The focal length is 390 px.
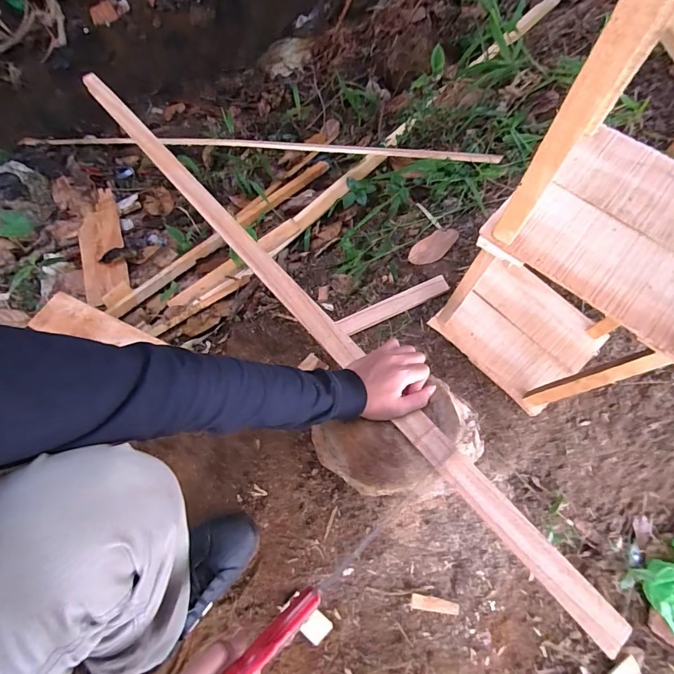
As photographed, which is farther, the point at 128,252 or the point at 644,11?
the point at 128,252

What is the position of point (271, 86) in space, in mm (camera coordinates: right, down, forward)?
(-233, -901, 1402)

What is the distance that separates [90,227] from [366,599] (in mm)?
1082

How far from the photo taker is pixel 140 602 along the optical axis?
278 mm

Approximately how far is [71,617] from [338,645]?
510 millimetres

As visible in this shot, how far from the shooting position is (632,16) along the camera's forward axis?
0.212m

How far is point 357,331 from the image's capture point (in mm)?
771

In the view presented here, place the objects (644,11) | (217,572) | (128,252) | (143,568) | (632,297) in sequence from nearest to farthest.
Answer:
(644,11), (143,568), (632,297), (217,572), (128,252)

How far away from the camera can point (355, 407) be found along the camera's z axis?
19.36 inches

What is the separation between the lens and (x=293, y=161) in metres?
1.185

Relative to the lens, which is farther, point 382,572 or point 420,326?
point 420,326

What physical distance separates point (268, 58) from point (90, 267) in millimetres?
1162

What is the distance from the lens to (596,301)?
401 mm

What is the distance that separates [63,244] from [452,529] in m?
1.127

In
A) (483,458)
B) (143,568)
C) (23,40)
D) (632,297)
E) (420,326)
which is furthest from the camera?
(23,40)

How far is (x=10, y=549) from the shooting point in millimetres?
224

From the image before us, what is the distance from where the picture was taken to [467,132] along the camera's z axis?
90.1 centimetres

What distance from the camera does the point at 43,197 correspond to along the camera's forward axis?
1064 millimetres

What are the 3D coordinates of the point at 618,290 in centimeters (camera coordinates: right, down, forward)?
(29.1, -4.8, 40.2)

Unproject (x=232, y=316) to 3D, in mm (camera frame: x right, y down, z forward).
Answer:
(-234, -46, 882)

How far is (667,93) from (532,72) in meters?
0.256

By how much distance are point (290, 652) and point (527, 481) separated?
1.532 feet
